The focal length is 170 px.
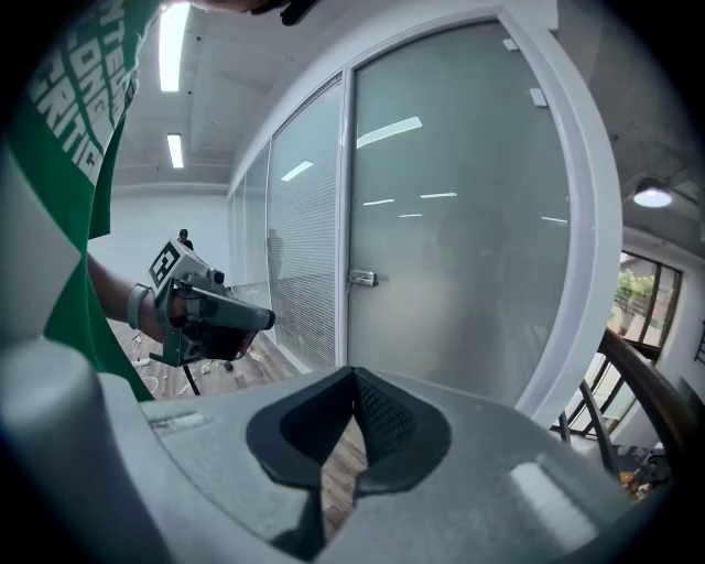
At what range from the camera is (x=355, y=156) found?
0.73 m

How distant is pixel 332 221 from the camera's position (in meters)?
0.87

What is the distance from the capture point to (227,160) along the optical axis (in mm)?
2973

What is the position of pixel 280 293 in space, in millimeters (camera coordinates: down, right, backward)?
(102, -695, -1495)

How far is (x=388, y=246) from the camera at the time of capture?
0.70m

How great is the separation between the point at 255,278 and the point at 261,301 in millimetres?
335

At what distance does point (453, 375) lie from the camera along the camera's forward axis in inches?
21.88

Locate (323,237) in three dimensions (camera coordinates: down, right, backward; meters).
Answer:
(-0.265, -0.178, -0.941)

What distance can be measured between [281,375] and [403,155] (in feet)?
6.00

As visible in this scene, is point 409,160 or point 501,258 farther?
point 409,160

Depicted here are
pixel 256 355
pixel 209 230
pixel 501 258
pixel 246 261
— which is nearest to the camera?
pixel 501 258

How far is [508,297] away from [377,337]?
585 mm

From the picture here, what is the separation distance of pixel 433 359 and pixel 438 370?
5.5 cm

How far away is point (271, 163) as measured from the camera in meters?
1.35

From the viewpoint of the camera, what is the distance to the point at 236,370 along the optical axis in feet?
4.36

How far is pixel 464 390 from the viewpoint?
0.52 m

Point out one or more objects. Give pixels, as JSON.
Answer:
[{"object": "frosted glass door", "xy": [463, 221]}, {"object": "blind-covered glass wall", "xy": [303, 221]}]

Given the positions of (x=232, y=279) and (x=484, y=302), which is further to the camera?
(x=232, y=279)
